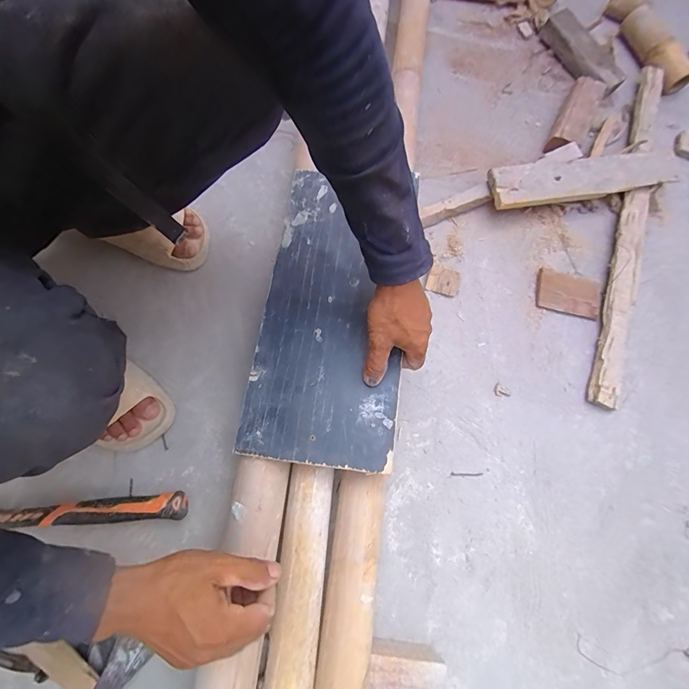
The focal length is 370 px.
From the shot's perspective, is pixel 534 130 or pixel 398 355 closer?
pixel 398 355

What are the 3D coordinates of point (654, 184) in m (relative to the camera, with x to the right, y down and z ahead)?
(0.602, -0.311, 0.753)

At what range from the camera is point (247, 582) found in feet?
1.13

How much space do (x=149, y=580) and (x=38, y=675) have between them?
35.5 centimetres

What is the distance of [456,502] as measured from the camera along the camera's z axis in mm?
594

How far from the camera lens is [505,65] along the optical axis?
913 millimetres

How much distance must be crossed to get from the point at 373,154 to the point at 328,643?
52.7 cm

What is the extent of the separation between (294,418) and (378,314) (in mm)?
174

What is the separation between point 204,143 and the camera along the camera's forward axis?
0.34 metres

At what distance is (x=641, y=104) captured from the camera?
853mm

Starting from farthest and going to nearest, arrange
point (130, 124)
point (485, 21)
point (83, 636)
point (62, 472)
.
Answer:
point (485, 21) → point (62, 472) → point (130, 124) → point (83, 636)

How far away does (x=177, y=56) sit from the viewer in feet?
0.95

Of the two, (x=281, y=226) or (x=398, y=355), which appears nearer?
(x=398, y=355)

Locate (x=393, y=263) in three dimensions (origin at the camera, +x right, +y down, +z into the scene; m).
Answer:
(0.048, -0.081, 0.374)

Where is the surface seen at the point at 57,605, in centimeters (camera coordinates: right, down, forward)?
(-22.1, 20.2, 27.3)

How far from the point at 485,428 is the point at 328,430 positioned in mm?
307

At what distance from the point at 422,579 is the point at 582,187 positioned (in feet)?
2.44

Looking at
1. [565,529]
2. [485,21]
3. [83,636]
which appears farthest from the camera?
[485,21]

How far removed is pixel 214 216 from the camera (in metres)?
0.70

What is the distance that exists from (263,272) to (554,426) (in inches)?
22.66

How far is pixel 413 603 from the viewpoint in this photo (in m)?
0.55

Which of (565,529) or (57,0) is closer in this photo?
(57,0)

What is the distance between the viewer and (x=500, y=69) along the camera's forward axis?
2.949 feet
